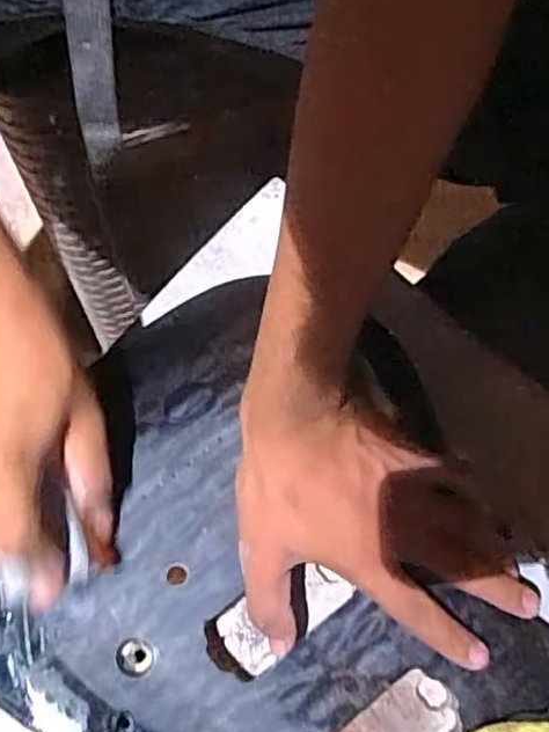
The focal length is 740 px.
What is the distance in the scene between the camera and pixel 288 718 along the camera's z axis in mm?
370

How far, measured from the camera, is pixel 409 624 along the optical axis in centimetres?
37.0

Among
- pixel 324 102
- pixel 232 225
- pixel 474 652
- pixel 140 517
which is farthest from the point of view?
pixel 232 225

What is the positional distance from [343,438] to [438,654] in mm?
125

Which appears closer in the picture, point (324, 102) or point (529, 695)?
point (324, 102)

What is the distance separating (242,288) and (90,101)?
0.14m

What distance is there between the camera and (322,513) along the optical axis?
374 millimetres

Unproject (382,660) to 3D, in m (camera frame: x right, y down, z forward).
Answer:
(0.058, 0.157, 0.379)

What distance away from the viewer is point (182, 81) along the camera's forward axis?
517mm

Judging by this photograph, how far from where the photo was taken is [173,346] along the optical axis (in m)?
0.45

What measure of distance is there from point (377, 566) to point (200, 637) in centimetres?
10.2

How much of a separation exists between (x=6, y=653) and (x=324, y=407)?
0.716 feet

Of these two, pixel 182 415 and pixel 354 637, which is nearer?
pixel 354 637

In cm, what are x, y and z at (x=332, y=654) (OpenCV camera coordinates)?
(3.1, 15.3, 37.9)

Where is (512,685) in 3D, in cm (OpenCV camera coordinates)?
(12.7, 17.0, 37.6)

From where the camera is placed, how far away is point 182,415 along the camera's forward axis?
0.43m

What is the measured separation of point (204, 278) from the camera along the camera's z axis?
522 mm

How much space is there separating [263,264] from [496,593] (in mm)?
269

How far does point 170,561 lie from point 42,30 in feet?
1.13

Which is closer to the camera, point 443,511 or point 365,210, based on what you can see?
point 365,210

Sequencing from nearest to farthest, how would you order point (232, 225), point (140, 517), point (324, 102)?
point (324, 102)
point (140, 517)
point (232, 225)

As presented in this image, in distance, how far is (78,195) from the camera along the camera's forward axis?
61.0cm

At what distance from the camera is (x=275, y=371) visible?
35.4 cm
